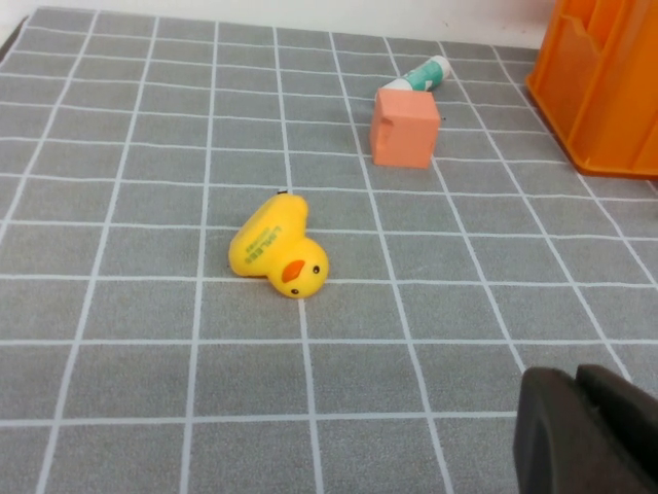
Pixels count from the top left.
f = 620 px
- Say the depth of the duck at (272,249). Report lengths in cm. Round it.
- I'd say 29 cm.
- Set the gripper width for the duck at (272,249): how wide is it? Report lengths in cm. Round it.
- My estimate is 5 cm.
